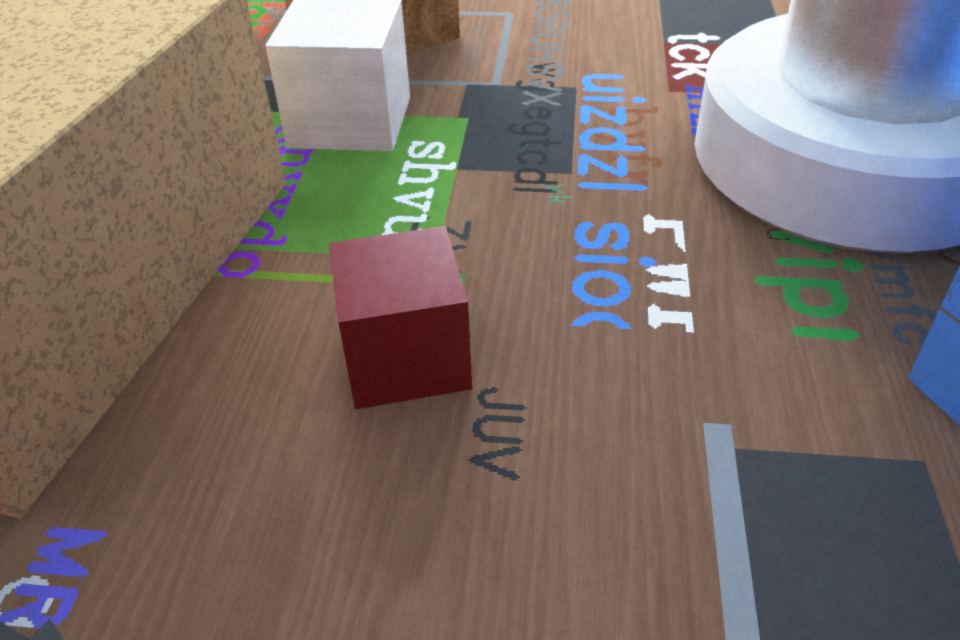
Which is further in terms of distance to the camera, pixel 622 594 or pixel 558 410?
pixel 558 410

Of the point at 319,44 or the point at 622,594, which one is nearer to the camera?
the point at 622,594

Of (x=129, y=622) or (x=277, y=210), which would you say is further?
(x=277, y=210)

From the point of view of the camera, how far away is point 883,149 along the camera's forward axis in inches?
9.93

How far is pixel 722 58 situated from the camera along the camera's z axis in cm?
29.7

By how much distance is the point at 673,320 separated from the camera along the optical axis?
252mm

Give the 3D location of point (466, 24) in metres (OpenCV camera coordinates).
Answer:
(-0.006, -0.139, 0.404)

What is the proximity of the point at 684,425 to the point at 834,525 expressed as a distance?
0.04m

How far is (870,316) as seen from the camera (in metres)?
0.25

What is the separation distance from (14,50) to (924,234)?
26.6cm

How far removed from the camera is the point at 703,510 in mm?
204

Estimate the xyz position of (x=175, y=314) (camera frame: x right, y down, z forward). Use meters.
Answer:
(-0.090, -0.002, 0.254)

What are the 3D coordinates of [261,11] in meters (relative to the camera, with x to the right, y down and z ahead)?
(-0.107, -0.151, 0.421)

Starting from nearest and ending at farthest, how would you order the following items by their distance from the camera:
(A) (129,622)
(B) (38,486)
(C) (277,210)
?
(A) (129,622)
(B) (38,486)
(C) (277,210)

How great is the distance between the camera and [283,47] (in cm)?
29.9

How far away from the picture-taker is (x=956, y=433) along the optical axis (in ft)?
0.72

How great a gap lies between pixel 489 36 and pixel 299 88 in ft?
0.39

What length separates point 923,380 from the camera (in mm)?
227

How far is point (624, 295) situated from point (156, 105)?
143 millimetres

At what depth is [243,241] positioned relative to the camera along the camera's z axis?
28.5 centimetres

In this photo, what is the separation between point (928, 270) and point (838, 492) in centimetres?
9.7

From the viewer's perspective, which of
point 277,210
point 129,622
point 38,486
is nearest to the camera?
point 129,622

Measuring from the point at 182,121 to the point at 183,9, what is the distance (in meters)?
0.03
